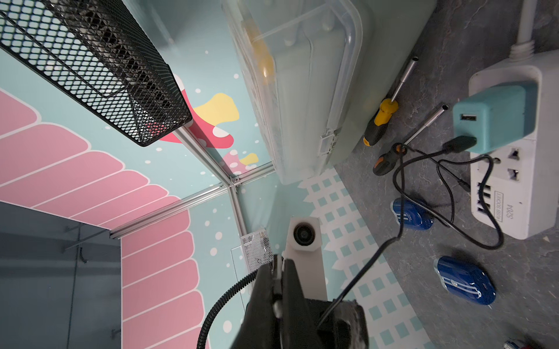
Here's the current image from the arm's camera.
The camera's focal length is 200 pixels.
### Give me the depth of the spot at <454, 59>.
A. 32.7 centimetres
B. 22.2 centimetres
B.

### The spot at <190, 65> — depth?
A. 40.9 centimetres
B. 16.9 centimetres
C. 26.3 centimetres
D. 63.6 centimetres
A.

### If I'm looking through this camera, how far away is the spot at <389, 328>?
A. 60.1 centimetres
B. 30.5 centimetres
A.

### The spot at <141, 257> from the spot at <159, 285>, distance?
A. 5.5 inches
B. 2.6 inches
A.

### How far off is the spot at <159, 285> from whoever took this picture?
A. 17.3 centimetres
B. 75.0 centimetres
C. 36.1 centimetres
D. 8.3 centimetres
B.

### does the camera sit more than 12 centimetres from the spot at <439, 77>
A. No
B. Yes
B.

